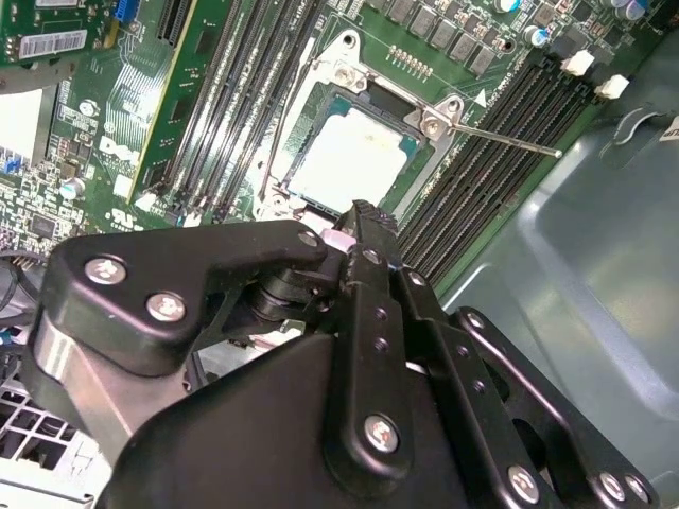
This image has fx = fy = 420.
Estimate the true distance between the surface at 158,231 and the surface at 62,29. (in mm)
106 mm.
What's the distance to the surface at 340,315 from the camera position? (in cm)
9 cm.
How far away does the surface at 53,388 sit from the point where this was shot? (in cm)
7 cm.
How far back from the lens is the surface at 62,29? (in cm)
14 cm.
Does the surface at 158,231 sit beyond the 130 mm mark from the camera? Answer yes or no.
No.
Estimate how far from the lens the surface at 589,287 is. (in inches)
7 in.
